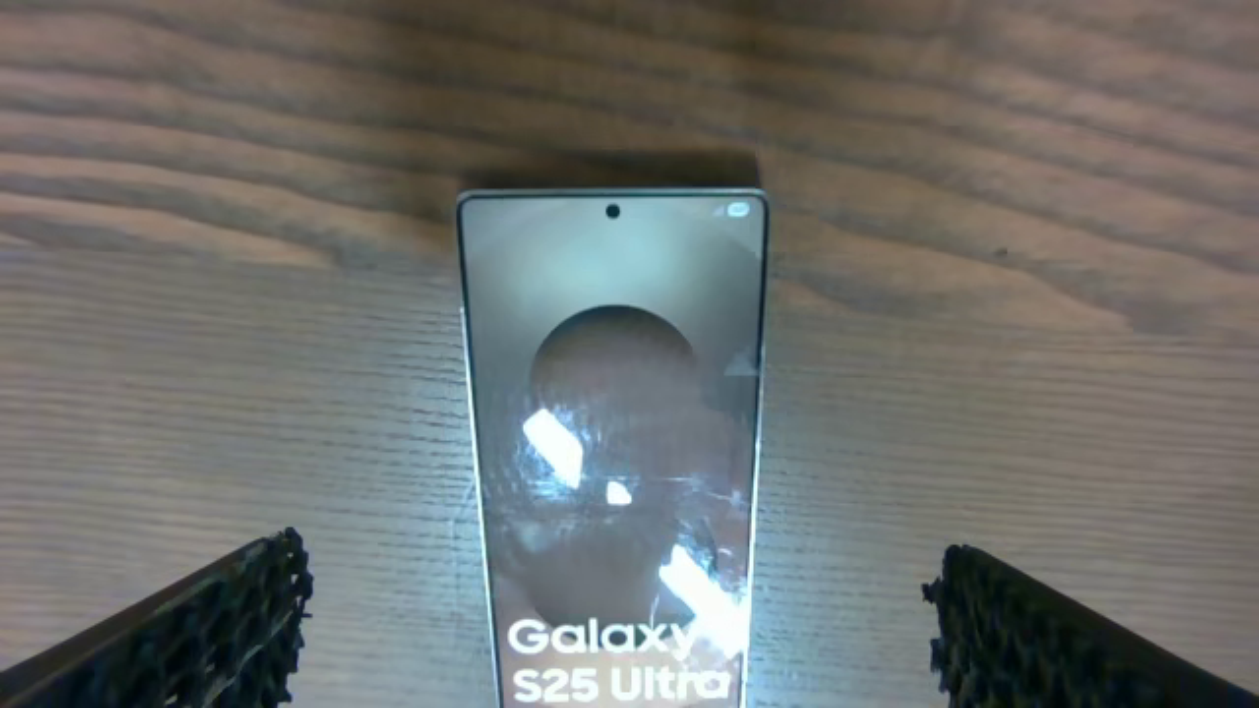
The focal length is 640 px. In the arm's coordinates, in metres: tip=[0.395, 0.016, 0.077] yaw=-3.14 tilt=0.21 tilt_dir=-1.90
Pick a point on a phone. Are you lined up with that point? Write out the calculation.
Phone: pixel (614, 274)
Spot straight below the gripper: (611, 406)
Error right in the image ≈ 0.000 m
Error up in the image ≈ 0.035 m
Image right, in the arm's axes = (cos(yaw), sin(yaw)) = (cos(-3.14), sin(-3.14)) = (-1.000, -0.002)
Image up, in the arm's axes = (-sin(yaw), cos(yaw)) = (0.002, -1.000)
Move = error right × image right + error up × image up = 0.000 × (-1.000, -0.002) + 0.035 × (0.002, -1.000) = (0.000, -0.035) m
Target = tip + move = (0.395, 0.016) + (0.000, -0.035) = (0.395, -0.019) m
Length of the move = √(0.000² + (-0.035)²) = 0.035 m
Lined up (within 0.02 m)? 0.035 ≥ 0.02, so no
